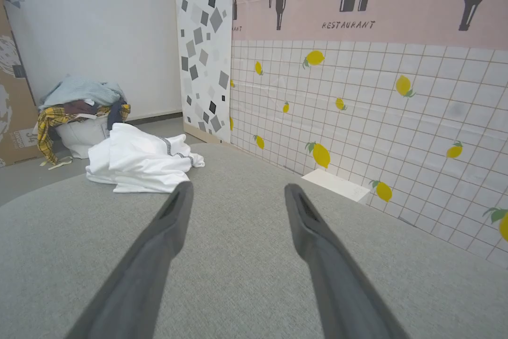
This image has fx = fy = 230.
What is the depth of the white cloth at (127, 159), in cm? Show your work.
True size: about 17.5 cm
Endpoints: (88, 152), (188, 170)
Size in pixels = sqrt((188 - 88)^2 + (170 - 152)^2) = 102 px
Distance = focal length * true size / size in pixels = 230 * 17.5 / 102 = 39.5 cm
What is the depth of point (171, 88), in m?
1.976
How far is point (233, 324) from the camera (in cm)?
20.8
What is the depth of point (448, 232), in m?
0.688
